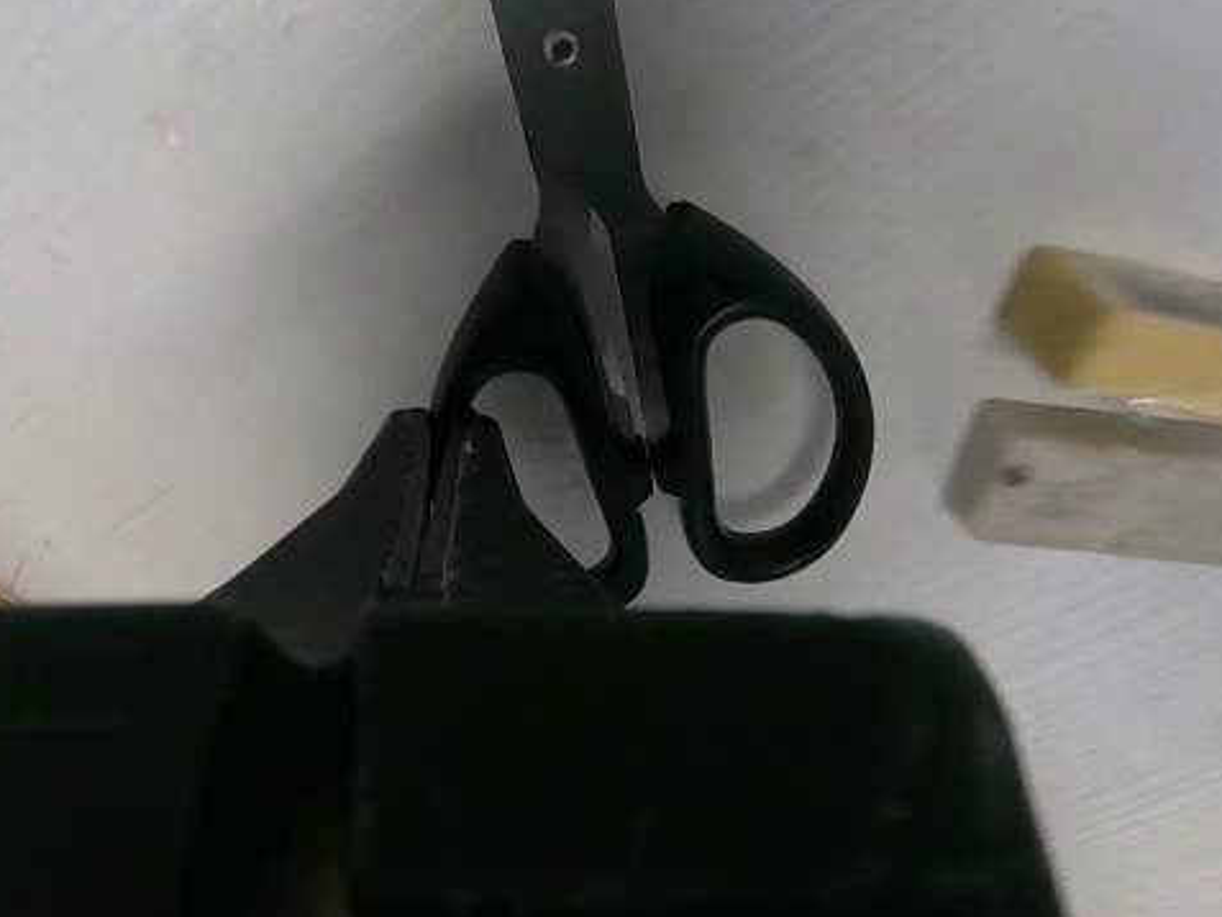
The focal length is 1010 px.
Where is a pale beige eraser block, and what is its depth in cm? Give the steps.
Pixel: (1046, 475)
Endpoints: (1129, 554), (1143, 421)
Size in pixels = √((1143 − 1129)² + (554 − 421)²) = 134 px
Actual size ≈ 2.2 cm
Distance from the camera = focal length × actual size ÷ size in pixels = 1010 × 2.2 ÷ 134 = 16.6 cm
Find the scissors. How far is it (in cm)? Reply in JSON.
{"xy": [618, 341], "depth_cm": 14.6}
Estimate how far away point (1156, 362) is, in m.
0.13
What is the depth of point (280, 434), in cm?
16.6
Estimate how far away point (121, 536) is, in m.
0.18
